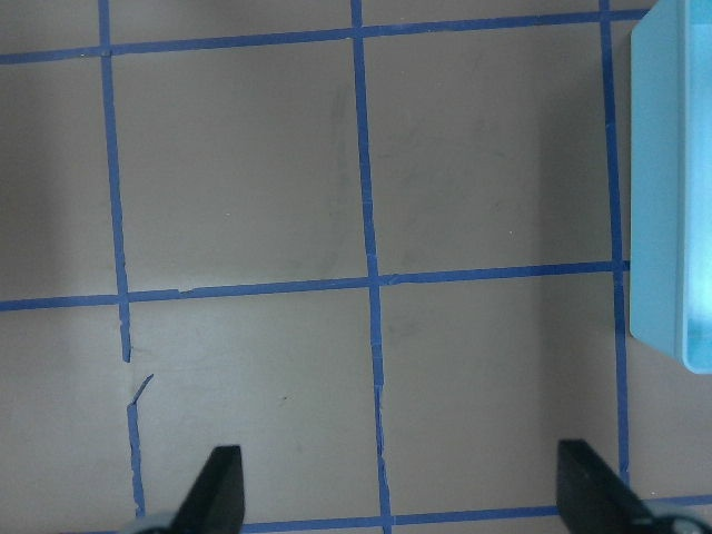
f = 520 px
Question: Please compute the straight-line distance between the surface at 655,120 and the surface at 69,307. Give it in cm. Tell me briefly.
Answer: The distance is about 57.4 centimeters.

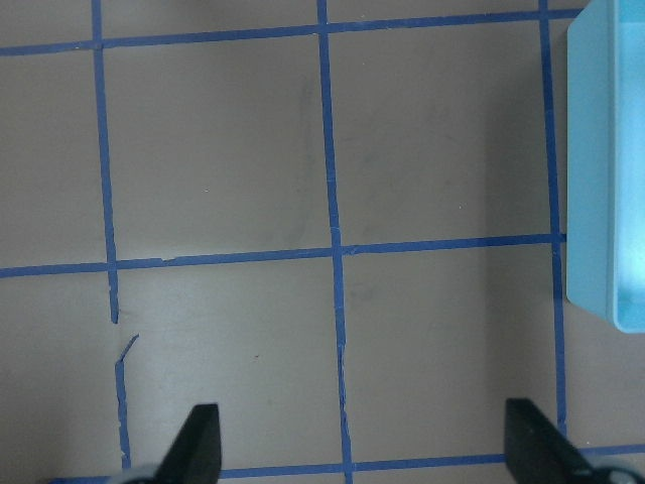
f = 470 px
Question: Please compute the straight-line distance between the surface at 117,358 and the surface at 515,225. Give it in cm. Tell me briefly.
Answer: The distance is about 46.2 centimeters.

